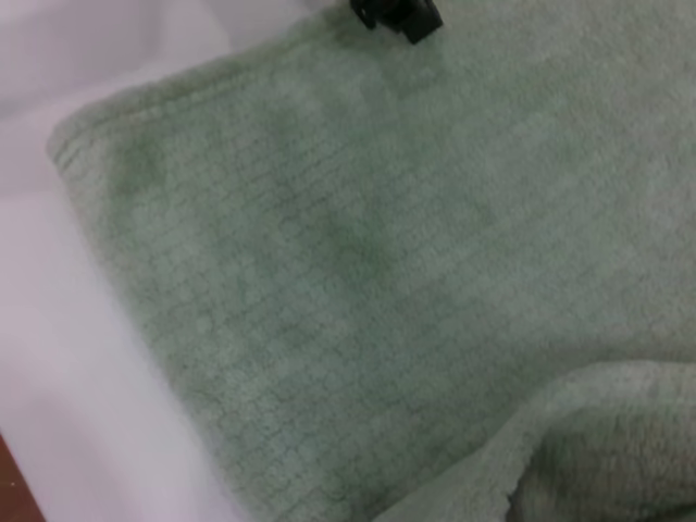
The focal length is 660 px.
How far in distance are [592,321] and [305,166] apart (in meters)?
0.151

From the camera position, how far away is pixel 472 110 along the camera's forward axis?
0.336m

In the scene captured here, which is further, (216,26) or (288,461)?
(216,26)

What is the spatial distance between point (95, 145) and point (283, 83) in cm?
9.6

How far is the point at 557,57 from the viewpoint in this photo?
35.1cm

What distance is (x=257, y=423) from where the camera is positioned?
0.272m

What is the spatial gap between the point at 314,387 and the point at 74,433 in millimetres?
99

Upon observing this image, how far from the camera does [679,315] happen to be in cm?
30.0

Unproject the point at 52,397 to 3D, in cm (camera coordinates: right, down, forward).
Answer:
(-12.5, 5.6, 27.6)

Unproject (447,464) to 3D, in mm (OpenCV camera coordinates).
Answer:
(38, 83, 270)

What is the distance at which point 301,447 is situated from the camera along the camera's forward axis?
0.269 m

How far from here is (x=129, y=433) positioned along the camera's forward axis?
0.890ft

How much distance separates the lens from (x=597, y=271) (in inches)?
12.06

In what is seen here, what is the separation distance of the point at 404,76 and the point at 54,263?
7.56 inches

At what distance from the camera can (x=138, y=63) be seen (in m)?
0.339

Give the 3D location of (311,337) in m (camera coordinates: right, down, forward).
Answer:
(-0.019, 0.033, 0.287)

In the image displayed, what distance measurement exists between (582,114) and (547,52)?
0.134 feet

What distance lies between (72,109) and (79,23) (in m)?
0.053

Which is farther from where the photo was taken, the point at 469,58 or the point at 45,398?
the point at 469,58

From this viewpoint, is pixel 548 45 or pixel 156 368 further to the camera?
pixel 548 45

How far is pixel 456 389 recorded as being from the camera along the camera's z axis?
0.282m
